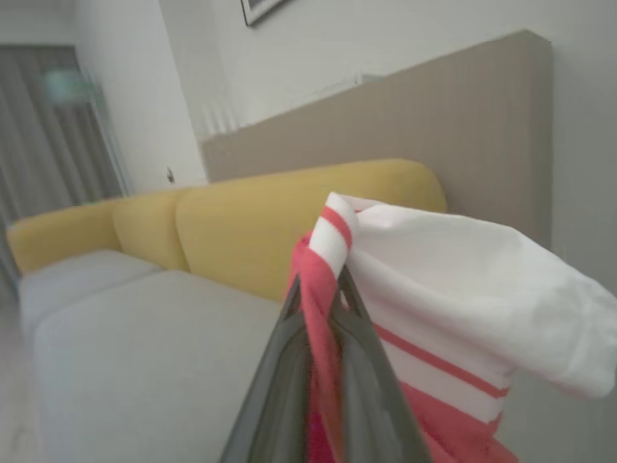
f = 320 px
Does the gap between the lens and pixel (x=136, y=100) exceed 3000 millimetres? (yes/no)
no
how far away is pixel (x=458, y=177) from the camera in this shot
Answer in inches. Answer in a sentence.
Seen from the camera, pixel (x=458, y=177) lies at a depth of 30.3 inches.
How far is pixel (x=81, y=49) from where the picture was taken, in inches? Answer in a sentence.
From the viewpoint of this photo, pixel (x=81, y=49) is 108.7 inches away.
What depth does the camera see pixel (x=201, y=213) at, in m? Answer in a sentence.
The depth of pixel (x=201, y=213) is 1.229 metres.
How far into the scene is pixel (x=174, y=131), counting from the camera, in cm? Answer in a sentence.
Looking through the camera, pixel (x=174, y=131) is about 187.2 centimetres away.
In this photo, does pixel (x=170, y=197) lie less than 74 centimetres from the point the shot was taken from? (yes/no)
no
